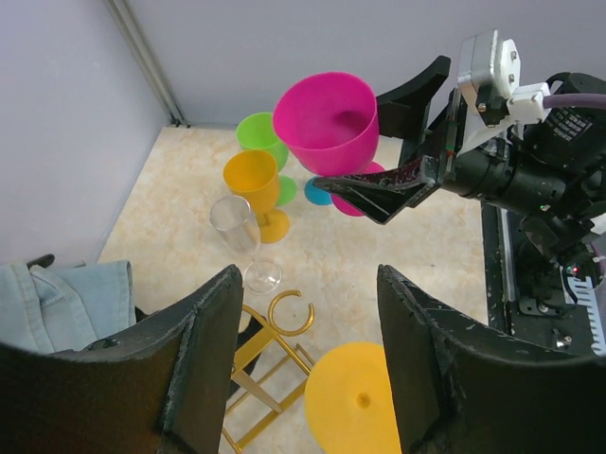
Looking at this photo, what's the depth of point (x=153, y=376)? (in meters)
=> 0.067 m
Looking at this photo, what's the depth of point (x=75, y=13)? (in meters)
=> 0.613 m
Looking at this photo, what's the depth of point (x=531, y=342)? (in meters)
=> 0.551 m
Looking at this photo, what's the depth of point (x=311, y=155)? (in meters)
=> 0.309 m
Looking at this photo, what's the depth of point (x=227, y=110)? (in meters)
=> 0.881 m
